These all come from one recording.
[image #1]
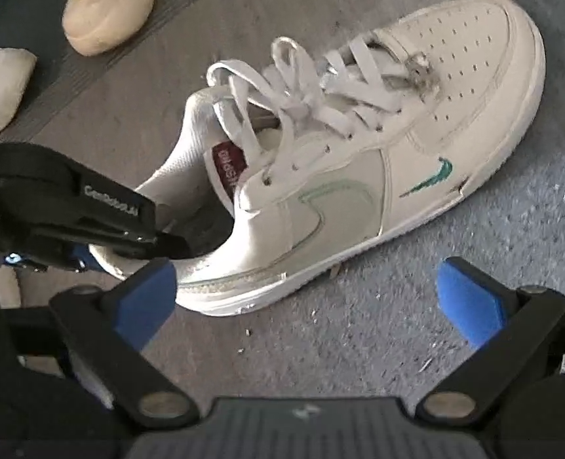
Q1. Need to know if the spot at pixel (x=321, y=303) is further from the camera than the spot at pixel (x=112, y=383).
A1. yes

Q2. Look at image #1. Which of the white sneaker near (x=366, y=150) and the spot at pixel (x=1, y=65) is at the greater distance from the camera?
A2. spot at pixel (x=1, y=65)

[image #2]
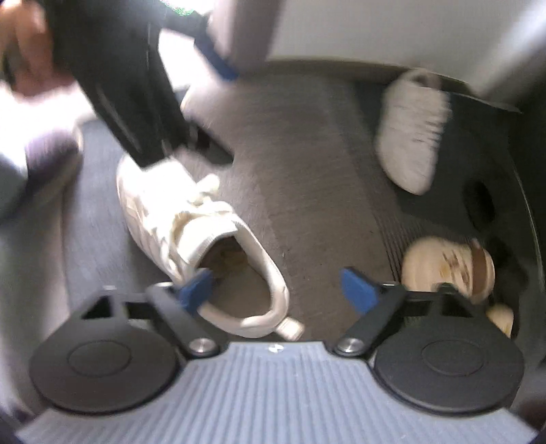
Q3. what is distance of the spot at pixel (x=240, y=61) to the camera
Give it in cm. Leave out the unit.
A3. 36.4

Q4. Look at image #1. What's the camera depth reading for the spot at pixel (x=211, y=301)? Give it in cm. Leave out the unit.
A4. 26.2

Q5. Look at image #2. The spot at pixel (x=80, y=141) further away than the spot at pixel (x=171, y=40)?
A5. no

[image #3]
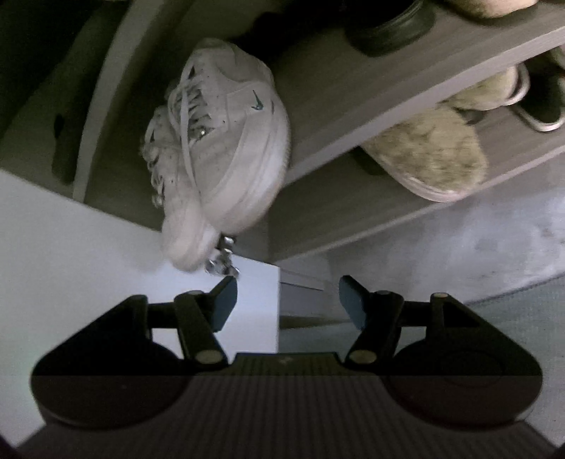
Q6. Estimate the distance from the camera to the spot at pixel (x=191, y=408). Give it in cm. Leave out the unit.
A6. 4.0

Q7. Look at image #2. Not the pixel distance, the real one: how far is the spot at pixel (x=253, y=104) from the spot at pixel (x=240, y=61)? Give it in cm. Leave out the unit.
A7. 8.1

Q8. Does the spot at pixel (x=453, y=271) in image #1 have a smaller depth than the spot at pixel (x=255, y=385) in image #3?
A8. no

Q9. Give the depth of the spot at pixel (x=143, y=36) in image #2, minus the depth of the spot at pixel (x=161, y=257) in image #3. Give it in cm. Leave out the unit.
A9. -18.3

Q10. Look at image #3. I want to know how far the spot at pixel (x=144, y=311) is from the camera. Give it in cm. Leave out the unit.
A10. 7.1

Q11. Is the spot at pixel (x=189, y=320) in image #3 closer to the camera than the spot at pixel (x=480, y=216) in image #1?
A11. yes

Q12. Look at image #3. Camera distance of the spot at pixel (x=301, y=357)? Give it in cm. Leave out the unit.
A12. 5.9

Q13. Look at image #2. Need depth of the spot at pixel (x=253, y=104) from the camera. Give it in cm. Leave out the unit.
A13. 40.6

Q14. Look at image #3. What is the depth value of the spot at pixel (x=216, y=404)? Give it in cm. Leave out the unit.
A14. 4.1

